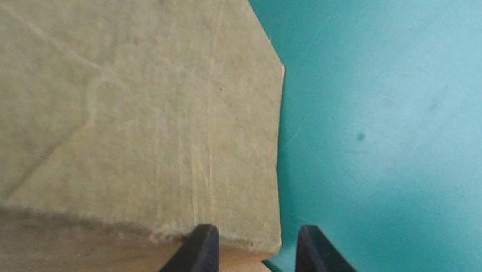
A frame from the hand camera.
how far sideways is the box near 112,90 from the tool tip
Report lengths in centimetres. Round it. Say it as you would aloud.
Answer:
four centimetres left
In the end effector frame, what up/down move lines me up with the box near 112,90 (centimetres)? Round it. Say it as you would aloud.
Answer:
five centimetres up
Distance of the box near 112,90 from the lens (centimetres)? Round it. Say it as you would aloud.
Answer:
ten centimetres
